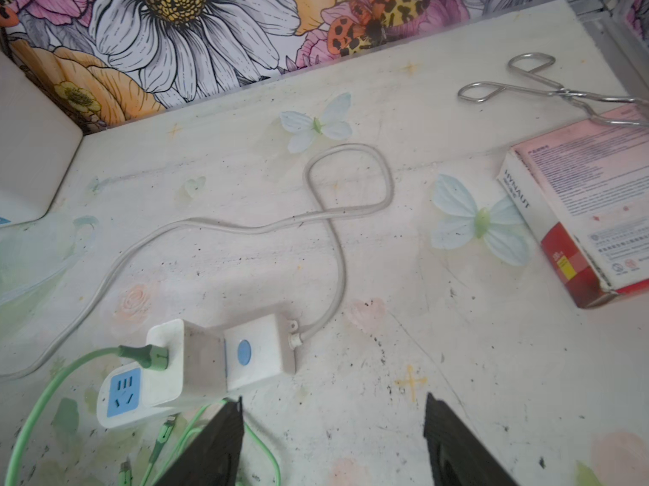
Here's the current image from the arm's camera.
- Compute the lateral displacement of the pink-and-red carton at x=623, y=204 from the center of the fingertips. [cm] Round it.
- 22 cm right
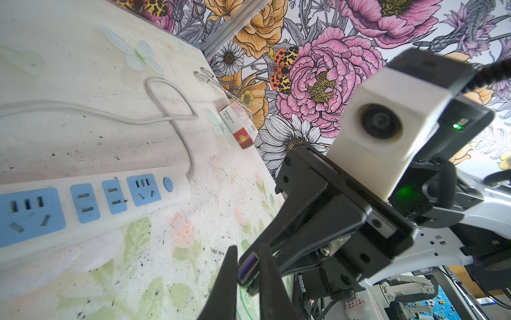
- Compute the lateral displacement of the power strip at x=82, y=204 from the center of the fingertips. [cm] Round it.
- 15 cm left
